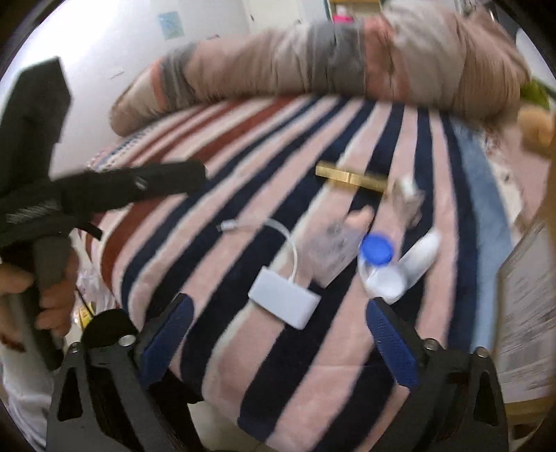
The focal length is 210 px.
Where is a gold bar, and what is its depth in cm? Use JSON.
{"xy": [351, 179], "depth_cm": 22.7}
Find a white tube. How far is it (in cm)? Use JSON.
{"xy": [422, 256], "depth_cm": 15.0}
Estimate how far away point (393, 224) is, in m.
0.20
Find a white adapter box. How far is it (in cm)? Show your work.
Location: (283, 301)
Opposite edges: (273, 315), (292, 281)
Span in the image = sqrt((292 - 273)^2 + (315 - 281)^2) = 39 px
True span: about 3.0 cm
Depth = focal length * true span / span in the image = 210 * 3.0 / 39 = 16.2 cm
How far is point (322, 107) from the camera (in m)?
0.43
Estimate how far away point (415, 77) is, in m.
0.31
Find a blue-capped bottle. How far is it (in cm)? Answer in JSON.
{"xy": [377, 257], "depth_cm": 16.0}
